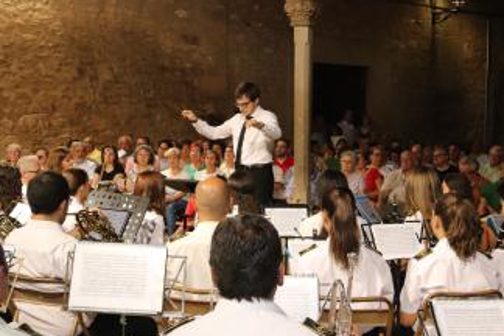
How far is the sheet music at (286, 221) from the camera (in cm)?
625.0
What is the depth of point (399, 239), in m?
5.148
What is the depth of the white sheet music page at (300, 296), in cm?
342.8
